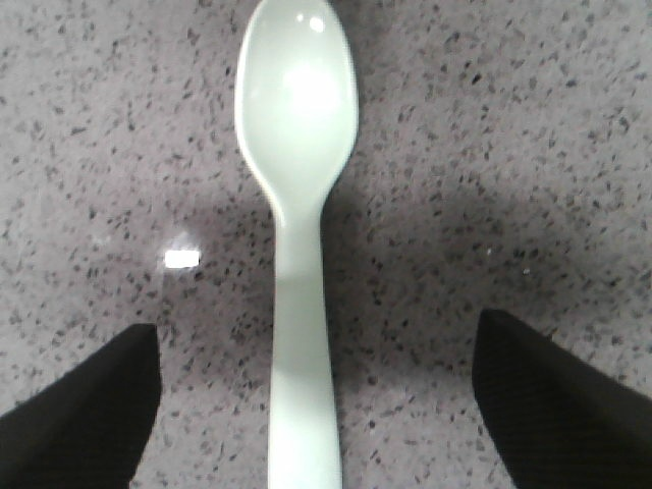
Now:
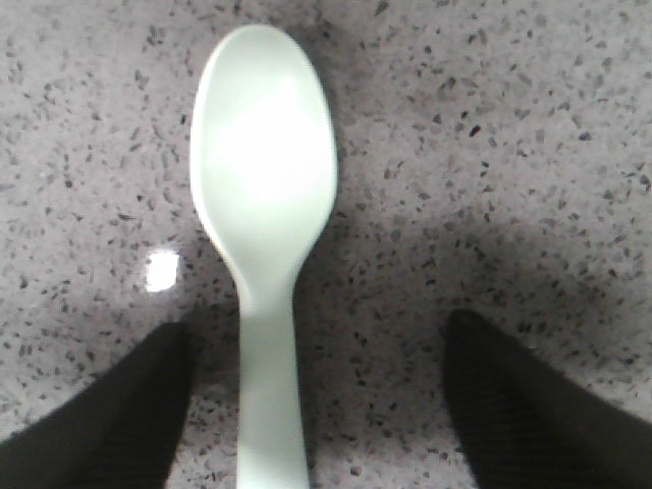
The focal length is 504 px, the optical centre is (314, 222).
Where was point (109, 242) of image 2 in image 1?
[164, 179]
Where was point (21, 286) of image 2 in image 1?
[90, 217]
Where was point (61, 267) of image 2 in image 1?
[124, 200]
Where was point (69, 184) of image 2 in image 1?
[132, 128]
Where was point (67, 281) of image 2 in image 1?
[129, 212]
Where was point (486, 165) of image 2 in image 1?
[486, 109]
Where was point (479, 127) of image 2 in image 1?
[480, 76]
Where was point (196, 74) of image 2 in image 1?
[239, 31]
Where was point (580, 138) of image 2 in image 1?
[567, 84]
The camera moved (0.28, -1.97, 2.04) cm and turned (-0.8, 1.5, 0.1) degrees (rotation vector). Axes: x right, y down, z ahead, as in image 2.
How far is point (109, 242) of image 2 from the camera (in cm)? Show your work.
Same point in image 1: (164, 179)
Lens distortion: small
Corrected for the turn = (164, 179) rotated by (0.8, -1.5, -0.1) degrees = (149, 172)
Disparity in y = 172 − 242 = -70 px
Pixels from centre = 172 − 222 = -50 px
Depth = (focal length × move down − pixels from centre × move ahead) ÷ disparity = (504 × (-1.97) − (-50) × 2.04) ÷ (-70) = (-992.88 − (-102)) ÷ (-70) = -890.88 ÷ (-70) = 12.7 cm
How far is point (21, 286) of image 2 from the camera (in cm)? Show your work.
Same point in image 1: (90, 217)
Lens distortion: small
Corrected for the turn = (90, 217) rotated by (0.8, -1.5, -0.1) degrees = (74, 210)
Disparity in y = 210 − 286 = -76 px
Pixels from centre = 210 − 222 = -12 px
Depth = (focal length × move down − pixels from centre × move ahead) ÷ disparity = (504 × (-1.97) − (-12) × 2.04) ÷ (-76) = (-992.88 − (-24.48)) ÷ (-76) = -968.4 ÷ (-76) = 12.7 cm
